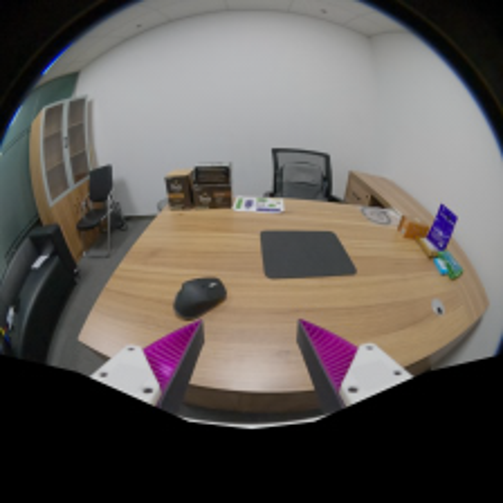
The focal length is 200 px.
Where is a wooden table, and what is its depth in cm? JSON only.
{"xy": [270, 304], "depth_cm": 40.6}
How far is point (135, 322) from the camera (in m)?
0.35
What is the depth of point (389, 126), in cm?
121.6
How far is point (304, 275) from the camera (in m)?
0.47
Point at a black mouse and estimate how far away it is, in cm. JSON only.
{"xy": [200, 295], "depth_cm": 37.1}
